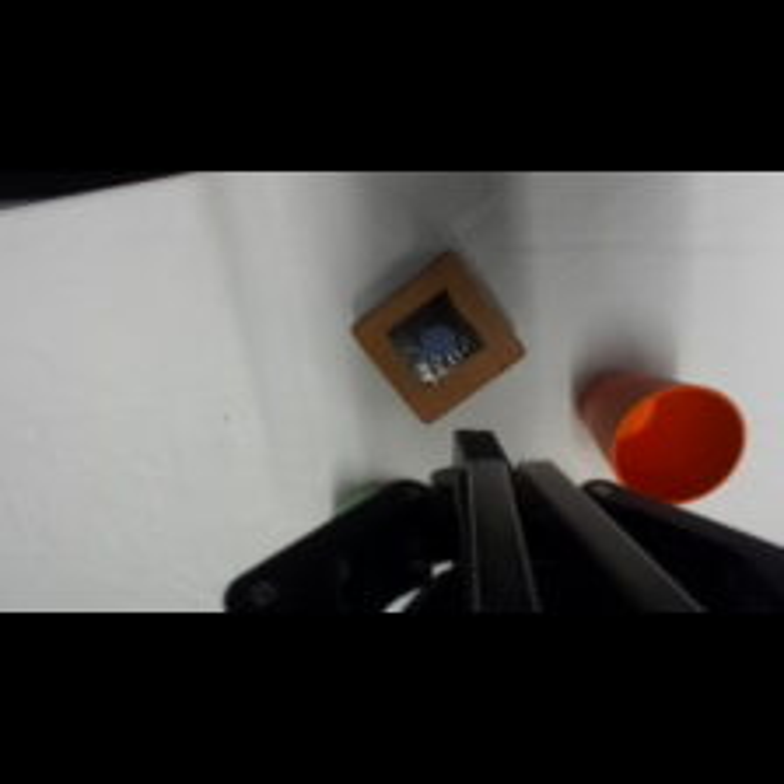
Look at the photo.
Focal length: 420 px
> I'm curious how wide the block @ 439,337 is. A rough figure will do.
Approx. 86mm
